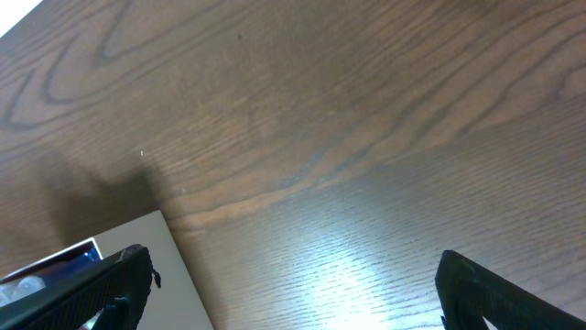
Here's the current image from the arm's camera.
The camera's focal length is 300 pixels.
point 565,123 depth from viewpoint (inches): 9.3
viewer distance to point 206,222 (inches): 13.8
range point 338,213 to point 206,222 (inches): 6.2
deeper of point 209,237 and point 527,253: point 209,237
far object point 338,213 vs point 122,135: point 122,135
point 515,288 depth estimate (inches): 2.7
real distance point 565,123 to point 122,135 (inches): 17.8
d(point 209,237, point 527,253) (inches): 12.6
